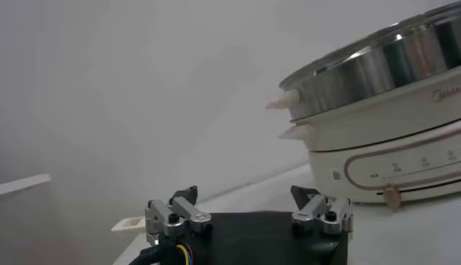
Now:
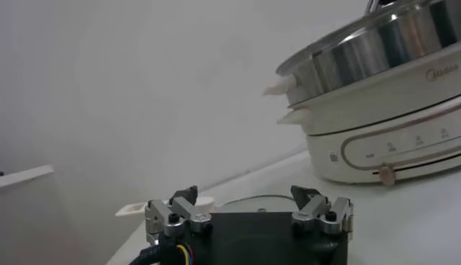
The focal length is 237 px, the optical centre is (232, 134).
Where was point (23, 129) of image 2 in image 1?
[23, 135]
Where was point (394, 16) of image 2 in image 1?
[399, 36]
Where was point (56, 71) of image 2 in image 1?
[59, 79]
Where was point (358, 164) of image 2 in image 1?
[361, 183]
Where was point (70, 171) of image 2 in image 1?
[69, 179]
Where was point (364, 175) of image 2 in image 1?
[368, 195]
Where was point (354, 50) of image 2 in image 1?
[359, 69]
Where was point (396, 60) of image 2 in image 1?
[401, 80]
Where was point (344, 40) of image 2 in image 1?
[349, 58]
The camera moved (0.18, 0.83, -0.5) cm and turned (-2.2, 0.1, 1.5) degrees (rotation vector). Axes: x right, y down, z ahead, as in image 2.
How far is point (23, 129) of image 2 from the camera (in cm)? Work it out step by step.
Same point in image 1: (23, 135)
Lens distortion: small
Corrected for the turn = (23, 135) rotated by (2.2, -0.1, -1.5) degrees = (22, 131)
Disparity in y = 131 - 129 = 2 px, too small to triangulate
Depth by eye ~ 69.1 cm
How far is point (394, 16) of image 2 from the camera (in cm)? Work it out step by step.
Same point in image 1: (399, 36)
Lens distortion: small
Corrected for the turn = (399, 36) rotated by (2.2, -0.1, -1.5) degrees = (398, 21)
Disparity in y = 21 - 16 = 5 px, too small to triangulate
Depth by eye ~ 27.1 cm
